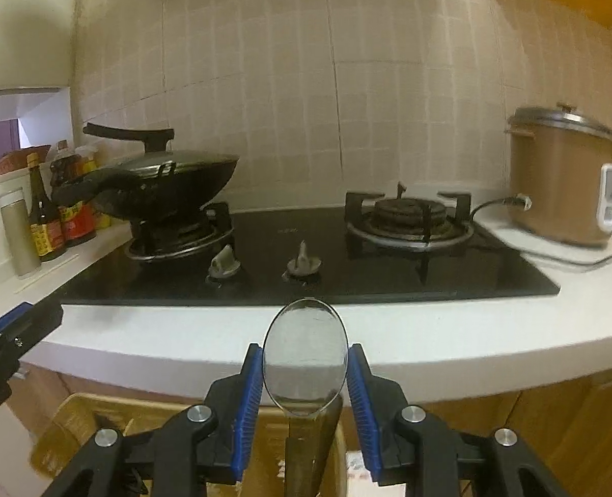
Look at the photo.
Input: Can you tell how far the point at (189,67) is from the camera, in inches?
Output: ~27.5in
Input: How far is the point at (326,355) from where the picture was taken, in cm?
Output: ~12.3cm
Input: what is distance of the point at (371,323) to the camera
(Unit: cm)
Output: ~28.1cm
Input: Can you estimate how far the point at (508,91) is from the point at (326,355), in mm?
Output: ~876mm
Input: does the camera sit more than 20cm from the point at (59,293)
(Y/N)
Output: Y
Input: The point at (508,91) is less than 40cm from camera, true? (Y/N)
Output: N
